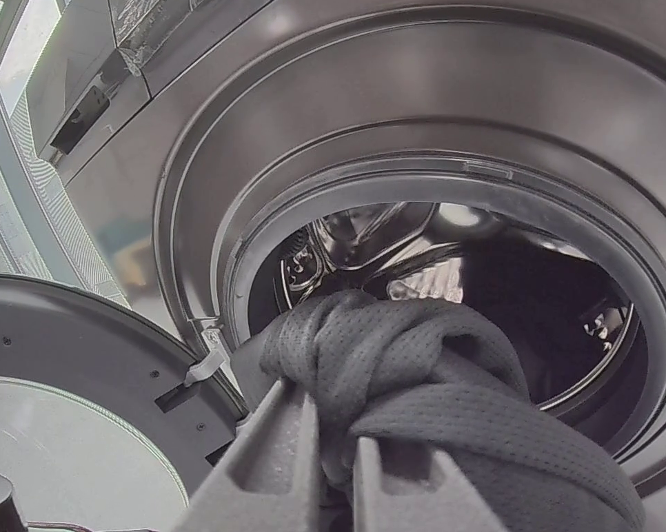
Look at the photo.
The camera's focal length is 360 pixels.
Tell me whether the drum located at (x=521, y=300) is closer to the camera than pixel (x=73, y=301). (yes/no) no
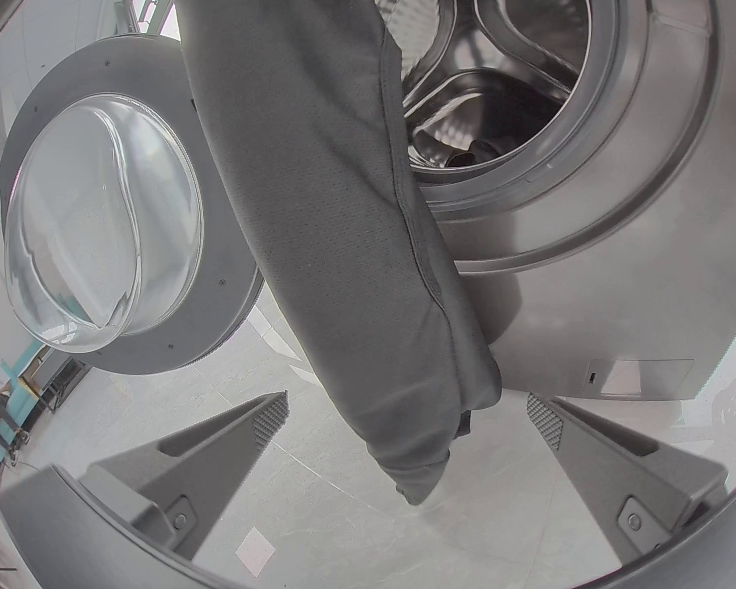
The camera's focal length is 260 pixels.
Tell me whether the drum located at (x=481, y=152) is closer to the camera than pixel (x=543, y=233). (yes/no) no
